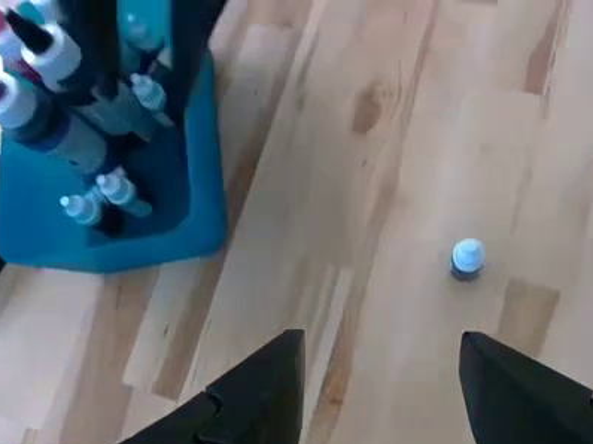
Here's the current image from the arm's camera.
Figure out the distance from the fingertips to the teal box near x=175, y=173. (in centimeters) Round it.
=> about 29 centimeters
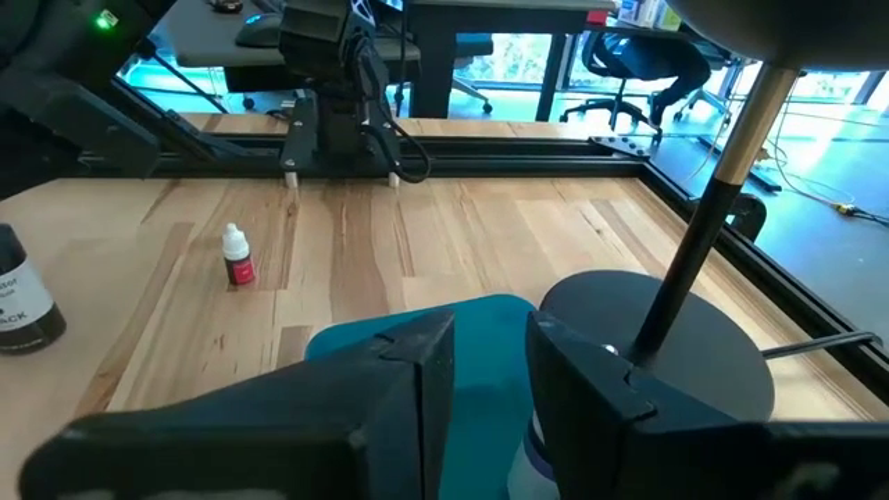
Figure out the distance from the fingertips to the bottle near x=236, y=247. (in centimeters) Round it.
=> about 27 centimeters
